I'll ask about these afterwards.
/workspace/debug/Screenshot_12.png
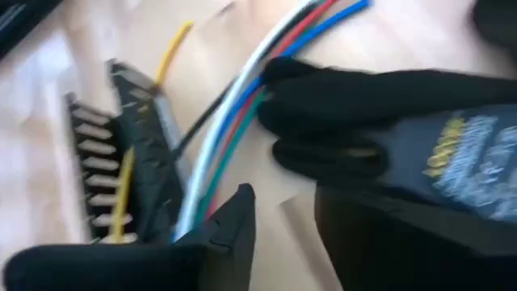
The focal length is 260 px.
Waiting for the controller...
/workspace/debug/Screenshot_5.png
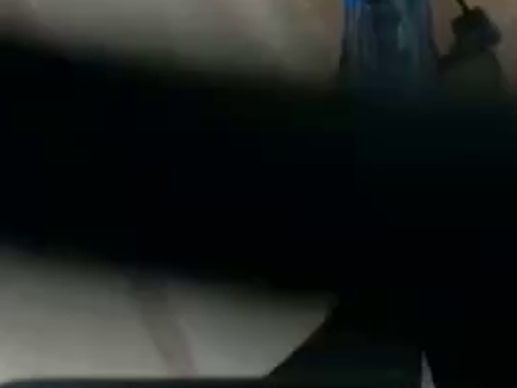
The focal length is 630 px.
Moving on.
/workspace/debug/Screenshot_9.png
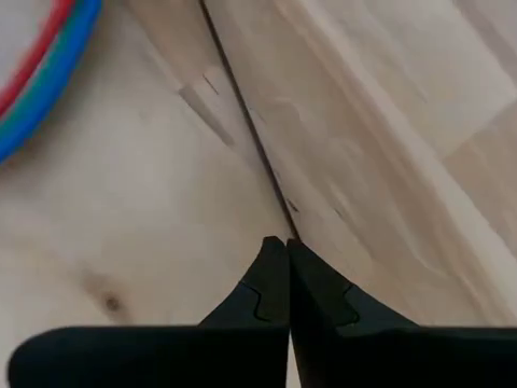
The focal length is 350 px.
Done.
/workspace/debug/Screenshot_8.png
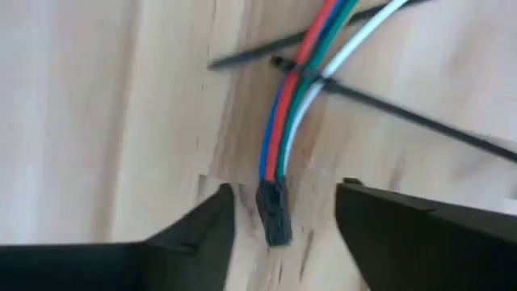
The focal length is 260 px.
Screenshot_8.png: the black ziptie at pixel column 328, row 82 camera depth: 129 mm
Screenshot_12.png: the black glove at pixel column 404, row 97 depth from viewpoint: 126 mm
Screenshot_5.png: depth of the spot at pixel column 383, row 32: 80 mm
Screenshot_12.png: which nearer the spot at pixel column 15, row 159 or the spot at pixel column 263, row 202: The spot at pixel column 263, row 202
